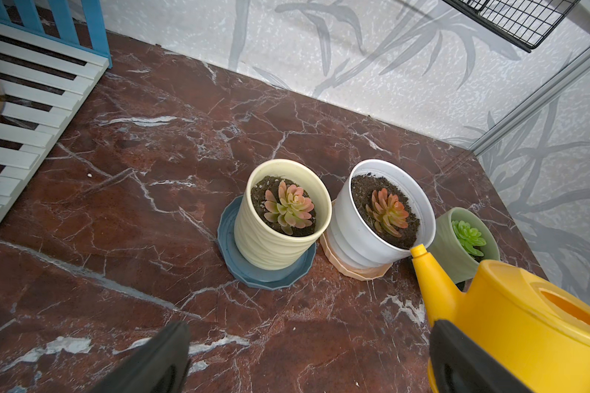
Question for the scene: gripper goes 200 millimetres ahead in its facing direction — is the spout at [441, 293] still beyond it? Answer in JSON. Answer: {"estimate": false}
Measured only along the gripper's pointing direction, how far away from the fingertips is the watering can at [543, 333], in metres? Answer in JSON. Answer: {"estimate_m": 0.051}
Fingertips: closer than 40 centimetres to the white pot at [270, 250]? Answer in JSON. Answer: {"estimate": true}
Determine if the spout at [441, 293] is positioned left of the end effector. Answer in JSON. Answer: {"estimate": false}
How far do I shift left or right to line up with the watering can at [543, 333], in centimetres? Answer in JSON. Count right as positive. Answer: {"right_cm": 16.4}
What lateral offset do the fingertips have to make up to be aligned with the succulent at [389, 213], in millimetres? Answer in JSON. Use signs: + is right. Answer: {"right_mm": 108}
